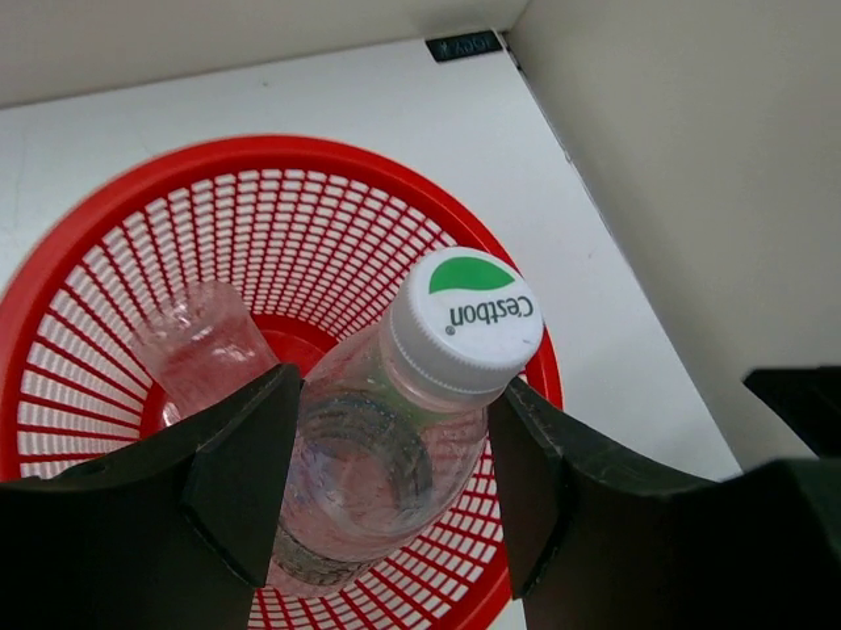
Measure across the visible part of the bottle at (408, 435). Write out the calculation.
True span ≈ 5.3 cm
Endpoints: (307, 382), (472, 469)
Span in the image = sqrt((472 - 307)^2 + (469 - 382)^2) = 187 px
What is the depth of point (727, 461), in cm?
61.2
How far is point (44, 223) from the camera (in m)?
0.391
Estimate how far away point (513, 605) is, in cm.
46.3
